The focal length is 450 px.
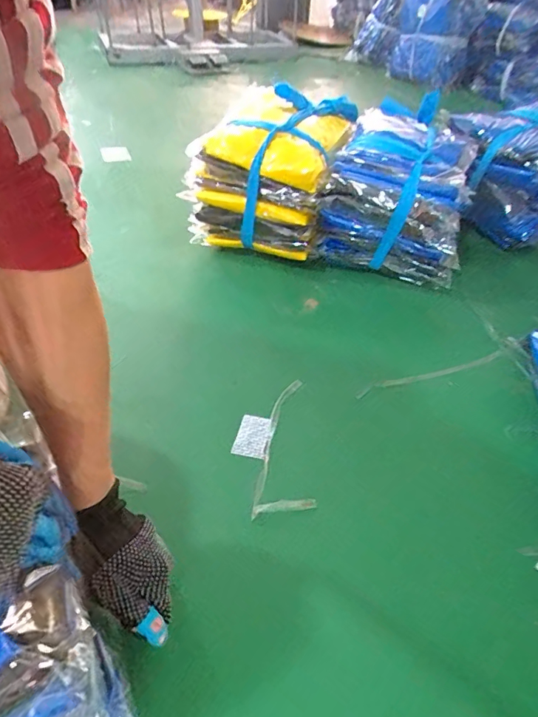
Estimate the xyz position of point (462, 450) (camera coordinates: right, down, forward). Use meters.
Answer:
(0.266, 0.127, 0.625)

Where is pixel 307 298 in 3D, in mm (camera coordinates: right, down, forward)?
(66, -104, 790)

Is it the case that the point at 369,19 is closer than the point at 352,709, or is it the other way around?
the point at 352,709

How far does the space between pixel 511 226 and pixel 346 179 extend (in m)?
0.437

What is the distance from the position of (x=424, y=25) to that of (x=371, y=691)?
6.239ft

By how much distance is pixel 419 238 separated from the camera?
0.762 m

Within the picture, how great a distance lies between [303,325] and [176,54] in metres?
1.728

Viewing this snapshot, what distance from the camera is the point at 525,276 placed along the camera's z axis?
0.834 meters

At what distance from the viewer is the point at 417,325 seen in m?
0.834

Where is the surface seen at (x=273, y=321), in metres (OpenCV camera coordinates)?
(0.007, -0.063, 0.764)

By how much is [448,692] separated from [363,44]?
2.077 metres

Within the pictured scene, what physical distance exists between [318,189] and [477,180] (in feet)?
1.189

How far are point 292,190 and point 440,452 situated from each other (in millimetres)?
467

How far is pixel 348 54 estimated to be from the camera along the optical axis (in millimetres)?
1822

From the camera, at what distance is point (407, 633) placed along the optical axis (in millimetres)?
421

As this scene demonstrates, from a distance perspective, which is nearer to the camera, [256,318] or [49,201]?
[49,201]

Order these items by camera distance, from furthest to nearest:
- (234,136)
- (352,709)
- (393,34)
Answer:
(393,34), (234,136), (352,709)

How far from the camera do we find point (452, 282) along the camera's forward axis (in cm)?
77.3

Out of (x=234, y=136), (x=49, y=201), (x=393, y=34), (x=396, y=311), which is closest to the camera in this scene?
(x=49, y=201)

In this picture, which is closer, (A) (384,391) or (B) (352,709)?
(B) (352,709)

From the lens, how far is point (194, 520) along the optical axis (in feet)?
1.563

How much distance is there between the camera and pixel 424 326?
828 millimetres

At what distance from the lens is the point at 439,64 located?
156.4 centimetres
